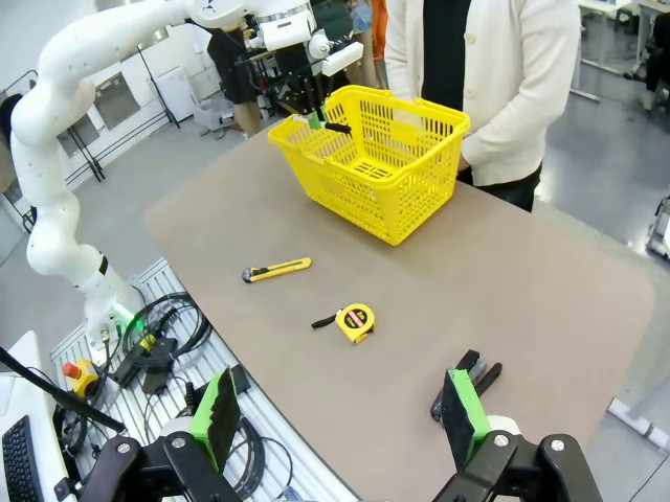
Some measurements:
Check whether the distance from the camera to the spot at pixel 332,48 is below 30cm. No
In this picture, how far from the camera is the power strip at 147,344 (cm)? About 85.7cm
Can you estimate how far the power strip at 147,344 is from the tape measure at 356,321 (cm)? About 57.4cm
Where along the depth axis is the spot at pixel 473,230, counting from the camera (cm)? About 70.4cm
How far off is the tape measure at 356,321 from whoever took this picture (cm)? About 61.3cm
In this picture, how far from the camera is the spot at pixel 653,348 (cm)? About 119.1cm
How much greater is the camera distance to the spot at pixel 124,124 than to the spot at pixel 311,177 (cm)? About 283.5cm
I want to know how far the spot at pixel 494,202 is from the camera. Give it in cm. About 73.9cm
